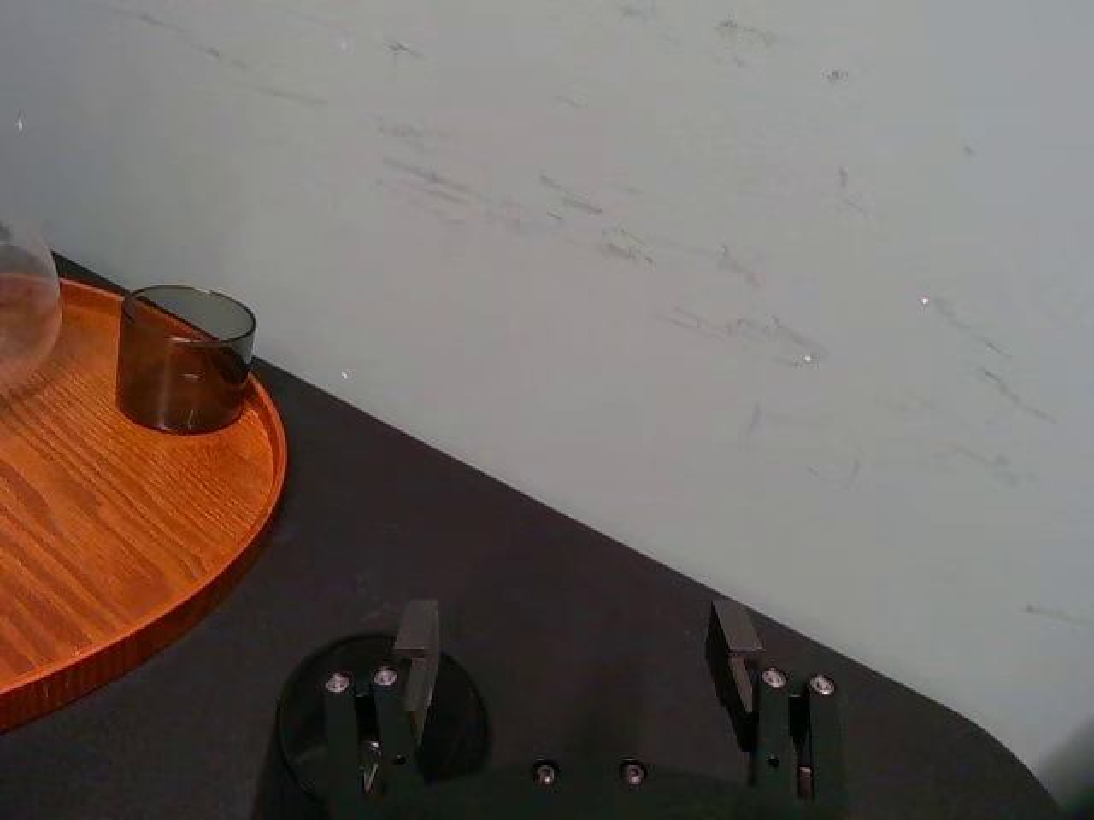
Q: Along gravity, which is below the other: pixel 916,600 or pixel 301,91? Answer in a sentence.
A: The one that's lower is pixel 916,600.
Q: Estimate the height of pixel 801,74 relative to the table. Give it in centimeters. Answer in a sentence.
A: Measured up from the table, pixel 801,74 is at 27.6 centimetres.
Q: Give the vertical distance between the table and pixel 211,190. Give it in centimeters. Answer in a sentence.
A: Relative to the table, the height of pixel 211,190 is 9.4 centimetres.
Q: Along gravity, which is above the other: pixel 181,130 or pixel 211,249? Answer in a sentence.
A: Of pixel 181,130 and pixel 211,249, pixel 181,130 is higher.
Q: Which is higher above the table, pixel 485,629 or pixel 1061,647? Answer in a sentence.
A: The one that's higher is pixel 1061,647.
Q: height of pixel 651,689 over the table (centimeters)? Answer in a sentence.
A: Measured up from the table, pixel 651,689 is at 0.0 centimetres.
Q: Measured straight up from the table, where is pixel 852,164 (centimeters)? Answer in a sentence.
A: Pixel 852,164 is 24.8 centimetres above the table.
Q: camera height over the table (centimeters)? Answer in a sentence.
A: The camera is 23.5 centimetres above the table.
